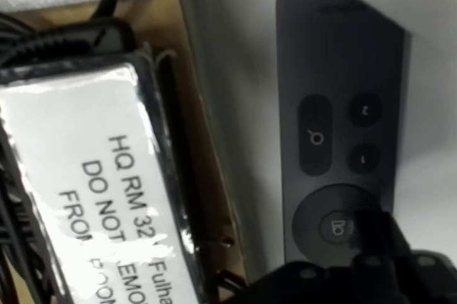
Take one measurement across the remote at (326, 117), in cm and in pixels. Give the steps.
Physical size ≈ 4.5 cm
Opposite edges: (280, 119), (398, 116)
Apparent size = √((398 - 280)² + (119 - 116)²) = 118 px
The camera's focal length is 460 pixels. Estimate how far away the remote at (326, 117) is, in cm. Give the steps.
Distance = focal length × physical size / apparent size = 460 × 4.5 / 118 = 17.5 cm
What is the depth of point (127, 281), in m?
0.146
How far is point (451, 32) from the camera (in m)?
0.166
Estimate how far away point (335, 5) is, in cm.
16.0
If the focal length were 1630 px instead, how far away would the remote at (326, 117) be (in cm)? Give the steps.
Distance = focal length × physical size / apparent size = 1630 × 4.5 / 118 = 62.2 cm
